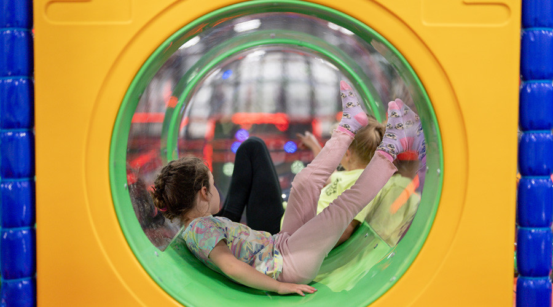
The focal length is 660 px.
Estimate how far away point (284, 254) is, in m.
1.958
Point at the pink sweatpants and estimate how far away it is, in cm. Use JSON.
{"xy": [333, 220], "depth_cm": 193.0}
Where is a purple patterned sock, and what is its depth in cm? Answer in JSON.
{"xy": [400, 130], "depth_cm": 197.5}
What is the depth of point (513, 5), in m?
1.649
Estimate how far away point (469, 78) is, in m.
1.656
